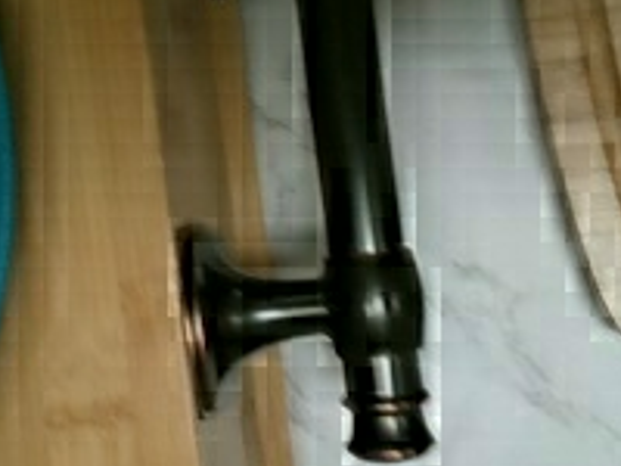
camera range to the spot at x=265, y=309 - 26 centimetres
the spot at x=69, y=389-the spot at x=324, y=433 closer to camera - The spot at x=69, y=389
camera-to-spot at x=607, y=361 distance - 34 centimetres
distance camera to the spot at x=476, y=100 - 34 centimetres
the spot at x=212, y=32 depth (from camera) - 33 centimetres
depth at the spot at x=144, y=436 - 23 centimetres
